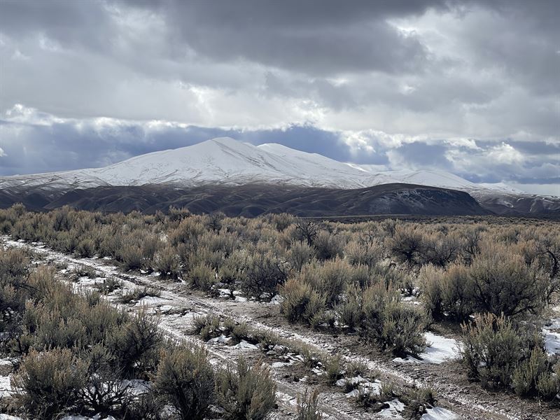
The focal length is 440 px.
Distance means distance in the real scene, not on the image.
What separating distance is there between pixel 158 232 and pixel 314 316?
51.3ft

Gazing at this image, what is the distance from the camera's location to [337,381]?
6.12m

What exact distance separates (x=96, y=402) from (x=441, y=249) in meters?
12.3

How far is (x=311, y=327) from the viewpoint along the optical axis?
869 centimetres

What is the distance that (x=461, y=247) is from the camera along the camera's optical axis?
49.1 ft

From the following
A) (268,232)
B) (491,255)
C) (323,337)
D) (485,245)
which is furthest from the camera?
(268,232)

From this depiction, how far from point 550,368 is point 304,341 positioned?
3.74 metres

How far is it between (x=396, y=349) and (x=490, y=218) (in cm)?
4691

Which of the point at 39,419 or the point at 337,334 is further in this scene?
the point at 337,334

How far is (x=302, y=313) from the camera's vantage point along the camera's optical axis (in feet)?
30.2

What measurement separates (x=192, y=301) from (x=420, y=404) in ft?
20.8

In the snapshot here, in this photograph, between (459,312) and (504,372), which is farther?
(459,312)

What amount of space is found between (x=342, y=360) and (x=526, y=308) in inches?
153

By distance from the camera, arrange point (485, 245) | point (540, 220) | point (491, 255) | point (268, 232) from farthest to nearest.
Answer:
point (540, 220) → point (268, 232) → point (485, 245) → point (491, 255)

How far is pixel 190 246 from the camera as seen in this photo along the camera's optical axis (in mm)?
15266

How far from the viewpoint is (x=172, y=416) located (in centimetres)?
482

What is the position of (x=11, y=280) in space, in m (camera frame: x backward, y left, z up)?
(-8.43, 5.11, -1.34)

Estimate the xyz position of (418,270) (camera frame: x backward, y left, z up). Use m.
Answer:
(-14.25, -4.47, -1.95)

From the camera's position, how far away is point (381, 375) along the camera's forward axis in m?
6.42

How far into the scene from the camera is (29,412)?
15.1 ft

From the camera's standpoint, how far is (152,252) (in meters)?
15.3

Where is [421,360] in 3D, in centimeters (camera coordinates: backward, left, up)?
(-705, -225, -239)
